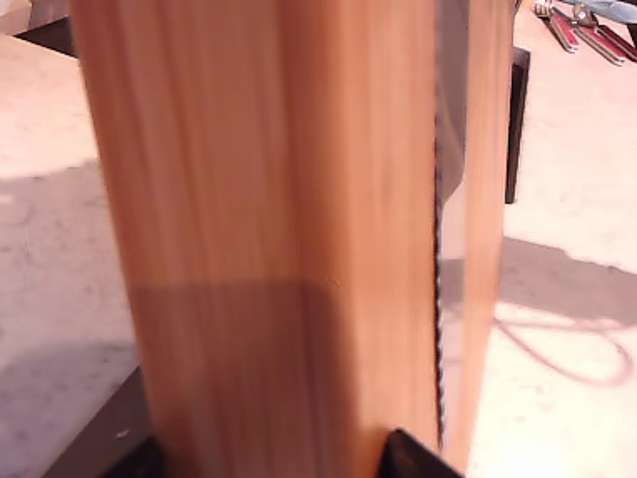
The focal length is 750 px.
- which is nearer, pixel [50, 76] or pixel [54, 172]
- Pixel [54, 172].
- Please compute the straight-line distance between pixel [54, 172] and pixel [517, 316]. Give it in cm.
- 24.2 centimeters.
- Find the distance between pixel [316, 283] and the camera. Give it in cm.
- 10.0 centimeters.
